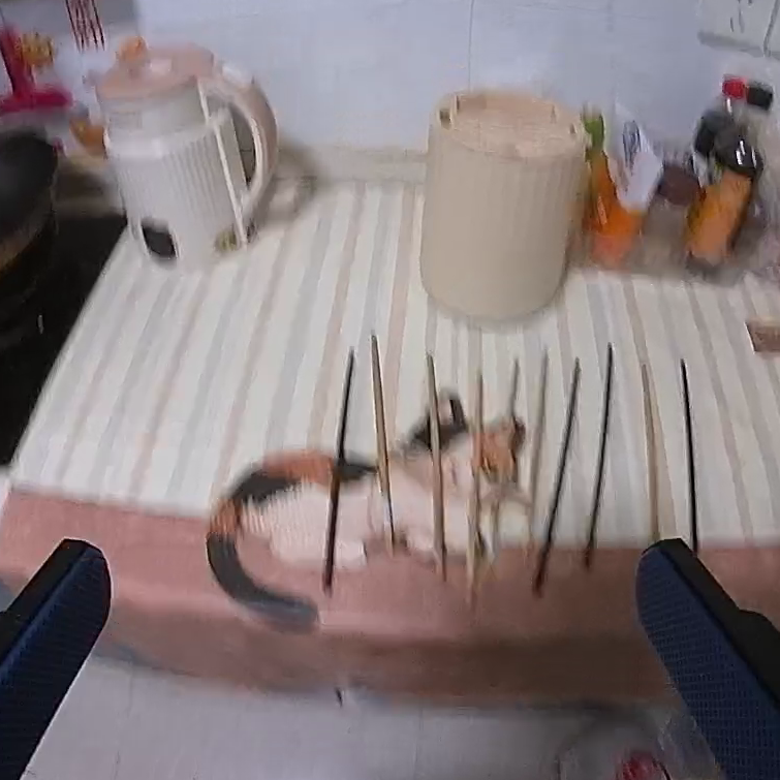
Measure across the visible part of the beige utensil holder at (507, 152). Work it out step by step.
True size ≈ 21.0 cm
Opposite edges: (493, 319), (512, 91)
Size in the image = √((512 - 493)² + (319 - 91)²) = 229 px
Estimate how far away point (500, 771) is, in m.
0.88
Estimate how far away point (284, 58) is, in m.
0.59
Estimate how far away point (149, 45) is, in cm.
57.6
